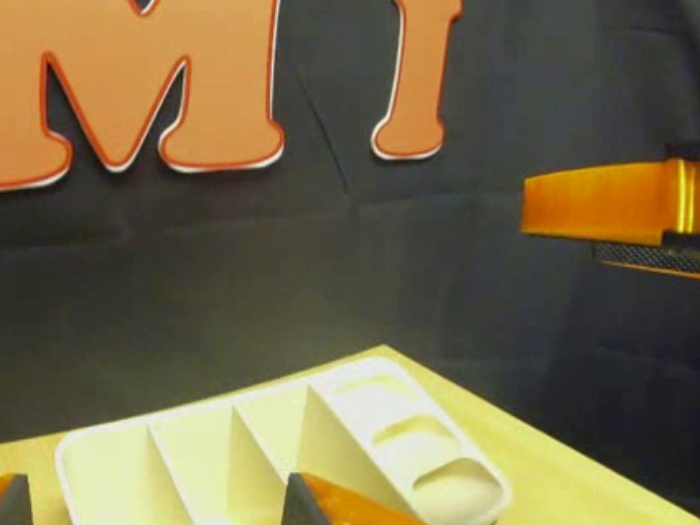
- How far do you reckon the point at <178, 203> is from the point at <28, 436> (centimeters)? Round it. Digits only.
= 41
- From the camera's point of view, which is nearer: the point at <84, 130> or the point at <28, 436>?
= point at <84, 130>
- The point at <124, 229> is how far from the camera (centimeters)? Round it. Digits only.
= 53
- Compare the depth of the point at <531, 17> and the point at <554, 407>. Which is farther?
= point at <554, 407>
- Say whether the point at <33, 58> is located less than 20 cm from the camera that shot this. Write 1 for yes and 0 for no.
= 0
- Guess how far the point at <178, 203> is from the lens. Report lengths in centimeters. Round it. Digits only.
= 56
- How far off is the point at <124, 229> from the point at <84, 130> (centimeters)? Round it. Digits only.
= 14
